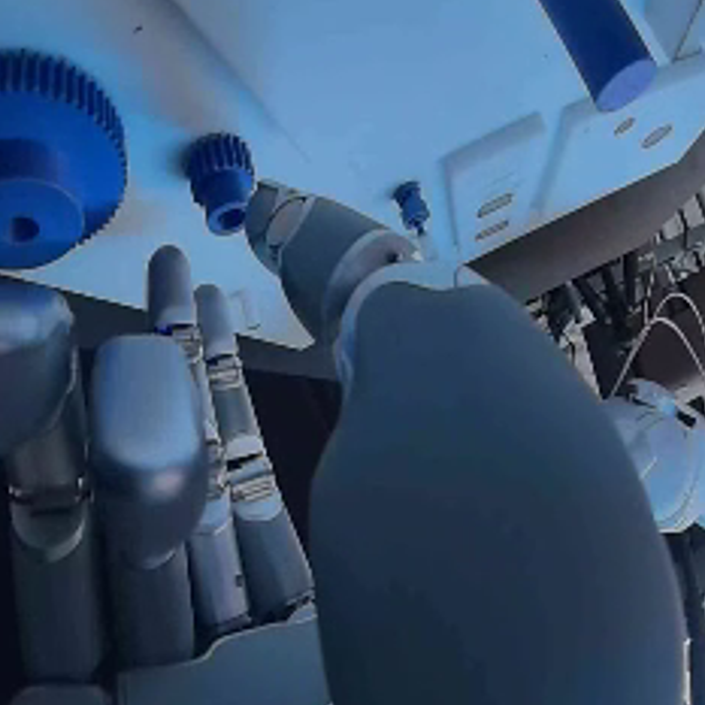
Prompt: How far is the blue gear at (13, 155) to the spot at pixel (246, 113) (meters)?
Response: The 3D distance between the blue gear at (13, 155) and the spot at pixel (246, 113) comes to 0.068 meters.

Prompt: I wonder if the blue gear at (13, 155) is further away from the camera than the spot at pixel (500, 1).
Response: No

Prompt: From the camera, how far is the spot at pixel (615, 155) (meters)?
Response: Along the camera's viewing axis, the spot at pixel (615, 155) is 0.219 meters out.

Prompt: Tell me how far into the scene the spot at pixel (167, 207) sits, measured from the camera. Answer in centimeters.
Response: The camera sees the spot at pixel (167, 207) at a depth of 13.7 centimeters.

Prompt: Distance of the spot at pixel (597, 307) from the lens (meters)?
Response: From the viewpoint of this photo, the spot at pixel (597, 307) is 0.759 meters away.

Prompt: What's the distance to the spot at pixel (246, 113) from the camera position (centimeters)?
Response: Looking through the camera, the spot at pixel (246, 113) is about 11.6 centimeters away.

